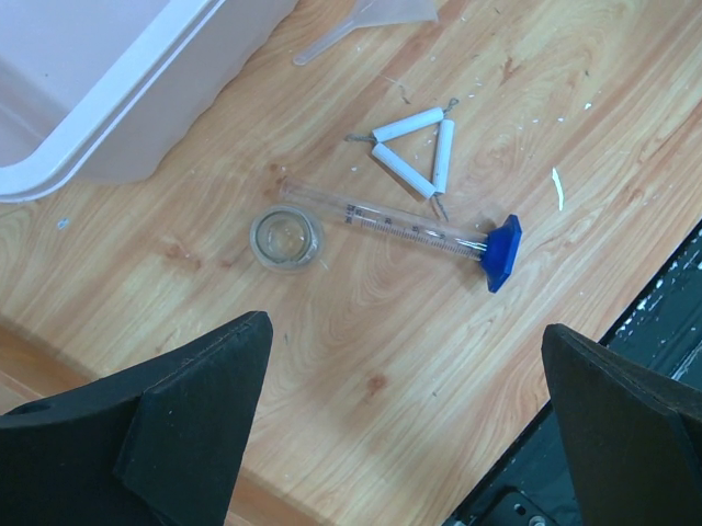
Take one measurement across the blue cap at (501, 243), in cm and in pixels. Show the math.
True span: about 5.7 cm
Edge pixels: (490, 291), (509, 215)
Span in pixels = sqrt((509 - 490)^2 + (291 - 215)^2) = 78 px
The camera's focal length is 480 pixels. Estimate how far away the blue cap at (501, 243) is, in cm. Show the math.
Depth = focal length * true span / span in pixels = 480 * 5.7 / 78 = 35.1 cm
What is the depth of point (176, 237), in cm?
33.4
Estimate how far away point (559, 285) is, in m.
0.378
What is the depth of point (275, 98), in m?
0.342
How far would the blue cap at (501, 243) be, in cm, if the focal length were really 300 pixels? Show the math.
Depth = focal length * true span / span in pixels = 300 * 5.7 / 78 = 21.9 cm
